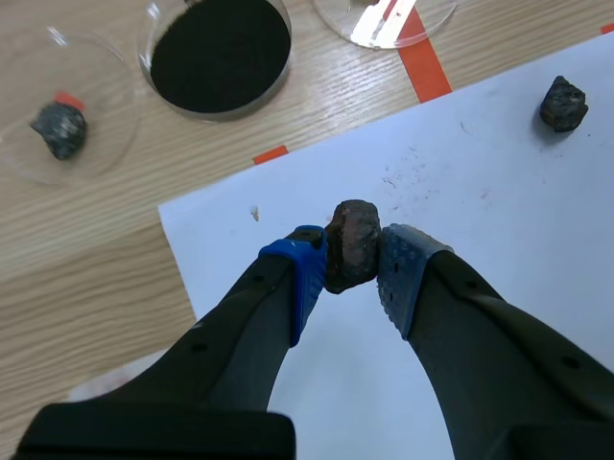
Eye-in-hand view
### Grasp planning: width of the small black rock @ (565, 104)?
0.9 inches

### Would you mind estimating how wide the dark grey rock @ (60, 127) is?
0.9 inches

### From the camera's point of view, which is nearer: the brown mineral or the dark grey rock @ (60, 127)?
the brown mineral

